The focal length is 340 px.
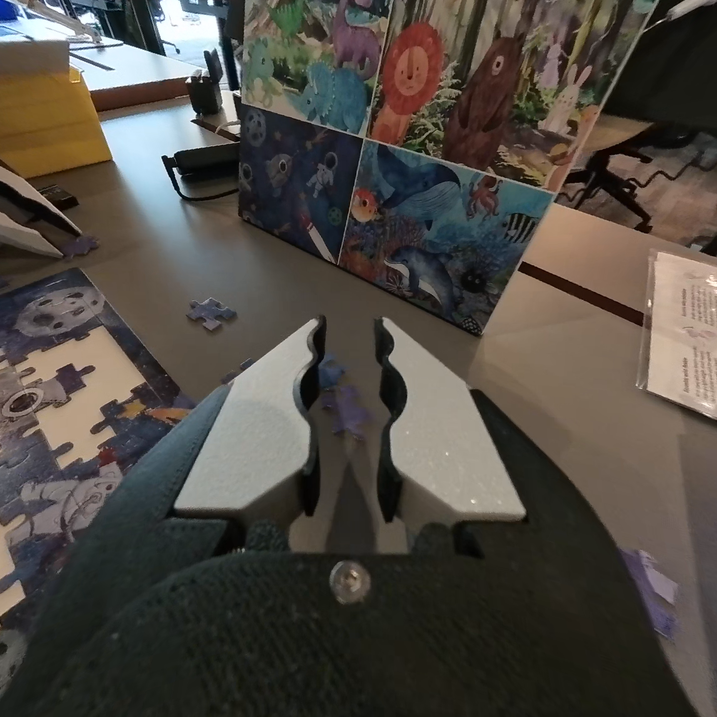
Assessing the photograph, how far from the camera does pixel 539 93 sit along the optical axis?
0.196 m

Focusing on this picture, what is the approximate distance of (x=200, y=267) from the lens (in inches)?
12.66

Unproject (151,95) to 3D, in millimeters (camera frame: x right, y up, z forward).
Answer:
(-427, 543, 664)

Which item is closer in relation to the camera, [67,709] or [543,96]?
[67,709]

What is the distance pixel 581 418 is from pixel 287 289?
0.252 meters

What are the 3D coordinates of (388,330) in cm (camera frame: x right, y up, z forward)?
(1.0, 1.0, 12.1)

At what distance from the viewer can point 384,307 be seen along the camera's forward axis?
0.970ft

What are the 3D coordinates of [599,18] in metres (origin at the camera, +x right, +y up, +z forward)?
(0.124, 0.177, 0.172)

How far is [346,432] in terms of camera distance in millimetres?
218

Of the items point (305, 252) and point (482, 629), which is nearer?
point (482, 629)

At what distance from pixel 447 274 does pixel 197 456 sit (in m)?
0.240

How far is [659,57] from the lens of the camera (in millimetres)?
187

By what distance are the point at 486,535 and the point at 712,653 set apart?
0.633 feet

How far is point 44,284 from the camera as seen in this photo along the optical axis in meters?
0.297

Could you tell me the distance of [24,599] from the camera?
0.512ft

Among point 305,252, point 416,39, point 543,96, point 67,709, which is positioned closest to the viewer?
point 67,709

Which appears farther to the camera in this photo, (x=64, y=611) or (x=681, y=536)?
(x=681, y=536)

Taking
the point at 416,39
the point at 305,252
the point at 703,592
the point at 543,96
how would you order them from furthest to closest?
the point at 305,252, the point at 416,39, the point at 543,96, the point at 703,592

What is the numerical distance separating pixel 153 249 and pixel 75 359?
0.480ft

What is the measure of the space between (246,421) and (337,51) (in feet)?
1.001

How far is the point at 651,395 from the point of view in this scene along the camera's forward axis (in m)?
0.247

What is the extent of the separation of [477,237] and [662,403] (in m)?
0.176

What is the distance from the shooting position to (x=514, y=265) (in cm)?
23.9
